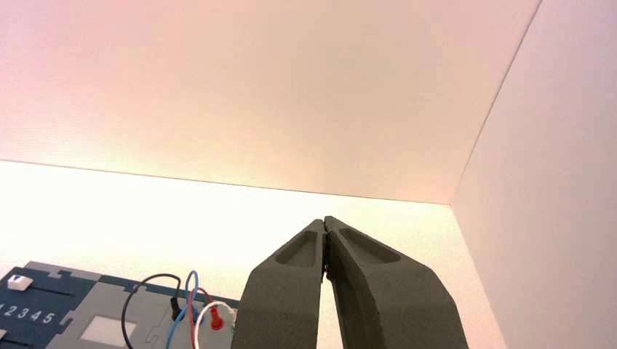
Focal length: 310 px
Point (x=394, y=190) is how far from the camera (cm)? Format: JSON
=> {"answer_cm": 54.9}
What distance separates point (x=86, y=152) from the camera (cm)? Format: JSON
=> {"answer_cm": 56.6}
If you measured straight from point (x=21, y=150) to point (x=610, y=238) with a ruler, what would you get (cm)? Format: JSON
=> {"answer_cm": 86.3}
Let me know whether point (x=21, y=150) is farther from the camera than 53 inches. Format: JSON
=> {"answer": false}
